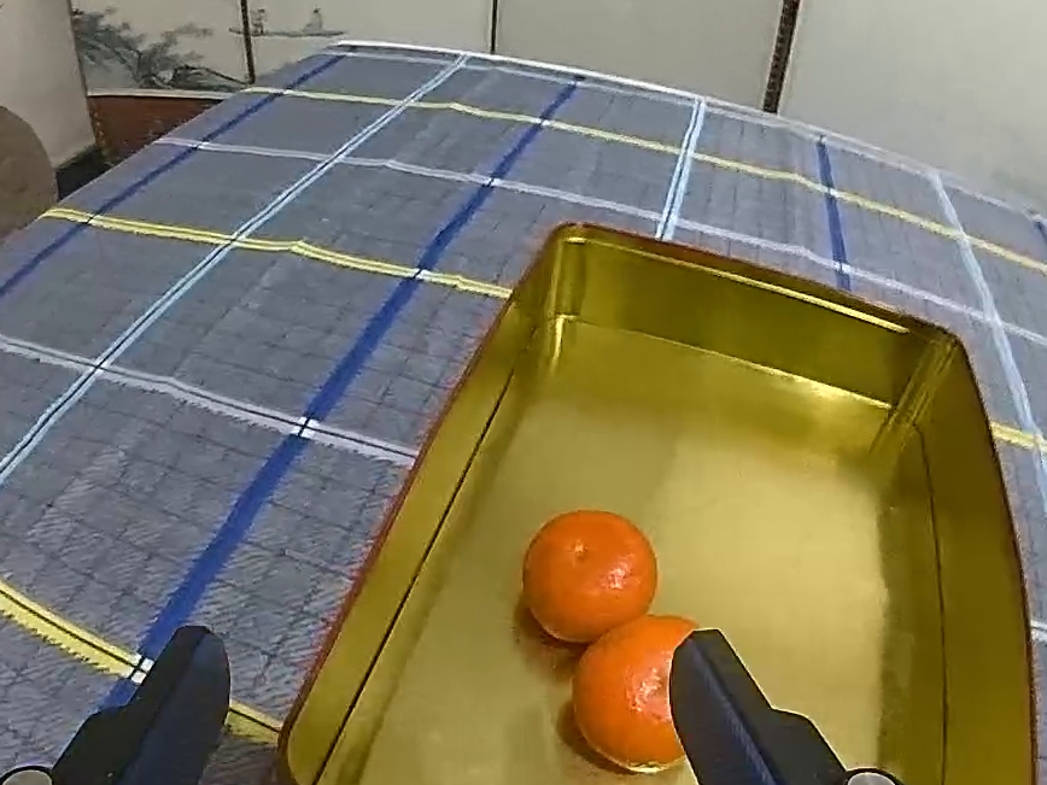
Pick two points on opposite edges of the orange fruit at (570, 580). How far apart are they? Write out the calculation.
Real span ~ 3.7 cm
Endpoints: (526, 604), (647, 540)
Span in pixels = sqrt((647 - 526)**2 + (604 - 540)**2) = 137 px
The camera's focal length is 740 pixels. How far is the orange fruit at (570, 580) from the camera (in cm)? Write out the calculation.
Depth = focal length * real span / span in pixels = 740 * 3.7 / 137 = 20.0 cm
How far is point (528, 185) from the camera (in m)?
0.411
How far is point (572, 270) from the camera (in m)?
0.291
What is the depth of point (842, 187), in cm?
44.3
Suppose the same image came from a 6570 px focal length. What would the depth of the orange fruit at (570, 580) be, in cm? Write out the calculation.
Depth = focal length * real span / span in pixels = 6570 * 3.7 / 137 = 177.4 cm
